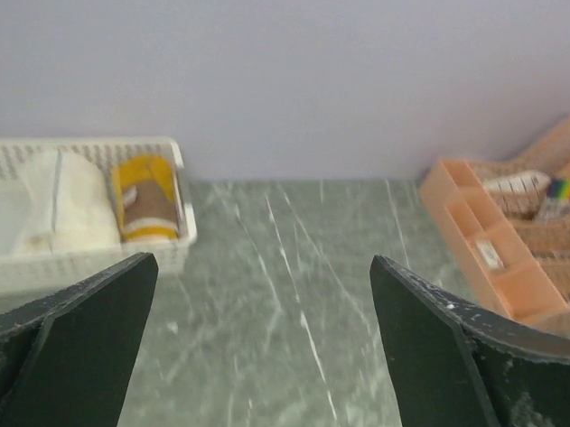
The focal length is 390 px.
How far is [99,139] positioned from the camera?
1.885 feet

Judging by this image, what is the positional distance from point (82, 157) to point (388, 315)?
22.20 inches

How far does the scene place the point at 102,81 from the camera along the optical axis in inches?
20.59

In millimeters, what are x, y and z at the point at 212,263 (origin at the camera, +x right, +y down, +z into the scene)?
(-108, 74, 577)

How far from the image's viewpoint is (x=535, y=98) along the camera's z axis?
74.8 cm

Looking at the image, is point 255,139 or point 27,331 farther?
point 255,139

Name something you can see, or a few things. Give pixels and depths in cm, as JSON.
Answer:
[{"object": "yellow towel", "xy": [145, 199], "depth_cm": 53.4}, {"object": "cream towel", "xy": [68, 203], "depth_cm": 49.8}]

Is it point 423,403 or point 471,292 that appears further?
point 471,292

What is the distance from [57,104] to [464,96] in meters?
0.659

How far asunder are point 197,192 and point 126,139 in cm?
14.3

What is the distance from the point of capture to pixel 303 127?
66.6cm

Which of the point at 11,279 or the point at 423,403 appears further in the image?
the point at 11,279

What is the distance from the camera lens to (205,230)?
614 mm

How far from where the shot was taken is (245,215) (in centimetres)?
65.6

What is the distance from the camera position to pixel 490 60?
25.67 inches

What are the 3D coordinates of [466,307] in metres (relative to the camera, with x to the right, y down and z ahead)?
(0.044, 0.023, 0.094)

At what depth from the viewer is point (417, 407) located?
0.328ft

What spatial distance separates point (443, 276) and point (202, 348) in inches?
16.66
